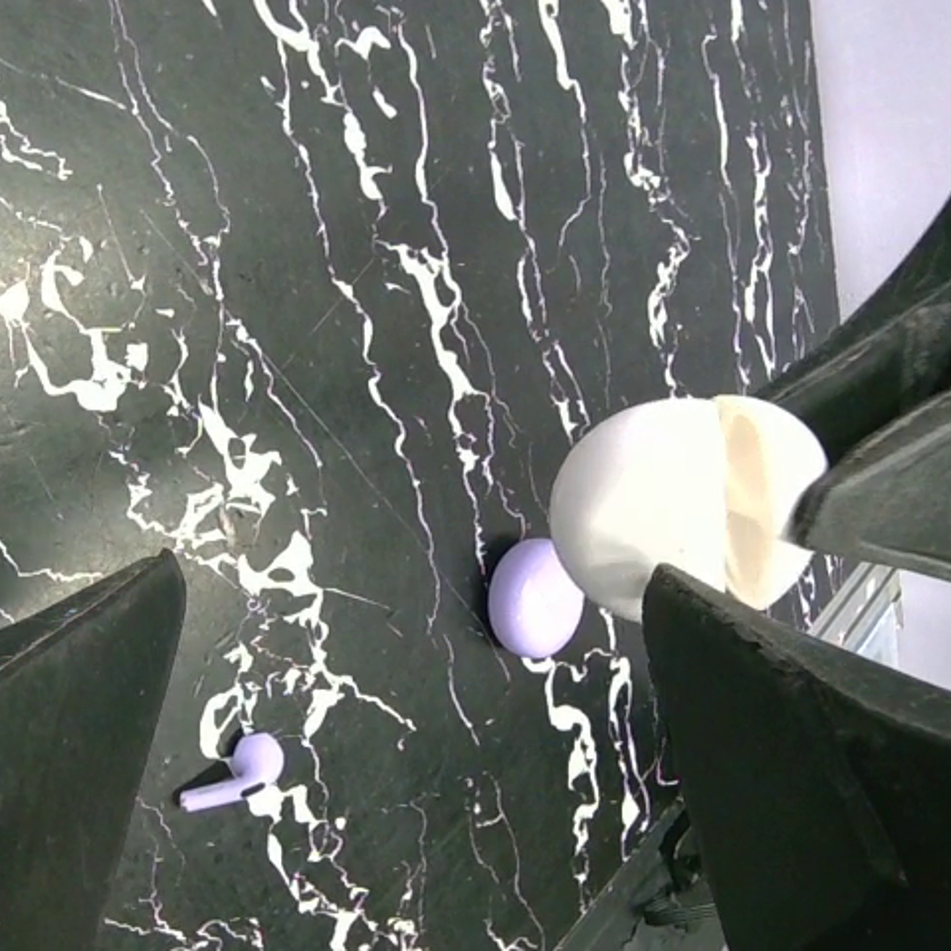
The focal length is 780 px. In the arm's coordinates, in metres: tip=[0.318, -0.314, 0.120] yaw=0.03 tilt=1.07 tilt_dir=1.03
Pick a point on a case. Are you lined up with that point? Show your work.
Case: pixel (660, 506)
Spot straight below the gripper: (162, 534)
Error right in the picture ≈ 0.023 m
Error up in the picture ≈ 0.015 m
Picture right, in the arm's axes = (cos(yaw), sin(yaw)) = (cos(0.03), sin(0.03)) = (1.000, 0.030)
Picture up, in the arm's axes = (-sin(yaw), cos(yaw)) = (-0.030, 1.000)
Move = error right * picture right + error up * picture up = 0.023 * (1.000, 0.030) + 0.015 * (-0.030, 1.000) = (0.023, 0.016) m
Goal = tip + move = (0.318, -0.314) + (0.023, 0.016) = (0.341, -0.298) m
Distance to move = sqrt(0.023^2 + 0.016^2) = 0.028 m
Lined up (within 0.02 m)? 0.028 >= 0.02, so no
